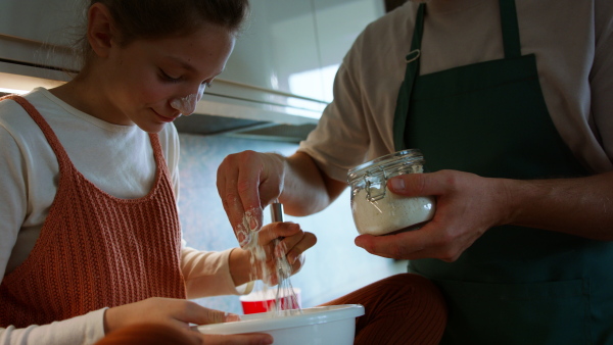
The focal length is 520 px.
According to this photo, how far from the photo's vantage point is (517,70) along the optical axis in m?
0.89

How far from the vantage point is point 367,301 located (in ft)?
2.78

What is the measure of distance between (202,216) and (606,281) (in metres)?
1.15

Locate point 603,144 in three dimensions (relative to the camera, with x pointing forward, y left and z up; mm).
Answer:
(839, -477, 45)

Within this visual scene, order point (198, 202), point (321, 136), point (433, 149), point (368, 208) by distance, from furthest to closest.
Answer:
1. point (198, 202)
2. point (321, 136)
3. point (433, 149)
4. point (368, 208)

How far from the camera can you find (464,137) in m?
0.93

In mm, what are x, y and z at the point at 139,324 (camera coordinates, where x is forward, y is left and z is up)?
(371, 119, -108)

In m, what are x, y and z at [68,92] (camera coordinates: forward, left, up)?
(0.82, 0.37, 0.13)

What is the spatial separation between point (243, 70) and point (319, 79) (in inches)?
13.8

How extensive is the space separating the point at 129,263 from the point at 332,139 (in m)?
0.50

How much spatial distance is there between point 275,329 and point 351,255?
1.86 metres

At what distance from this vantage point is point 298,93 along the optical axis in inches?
56.9

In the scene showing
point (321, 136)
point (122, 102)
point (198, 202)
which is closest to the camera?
point (122, 102)

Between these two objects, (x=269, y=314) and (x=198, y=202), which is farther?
(x=198, y=202)

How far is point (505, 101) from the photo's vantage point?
0.90m

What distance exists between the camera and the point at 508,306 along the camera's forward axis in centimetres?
86

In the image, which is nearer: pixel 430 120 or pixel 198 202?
pixel 430 120

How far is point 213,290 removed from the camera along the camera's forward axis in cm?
101

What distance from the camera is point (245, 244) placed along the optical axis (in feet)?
2.59

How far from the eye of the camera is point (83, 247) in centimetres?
76

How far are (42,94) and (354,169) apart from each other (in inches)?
18.9

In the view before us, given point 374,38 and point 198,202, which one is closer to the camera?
point 374,38

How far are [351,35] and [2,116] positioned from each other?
4.01 ft
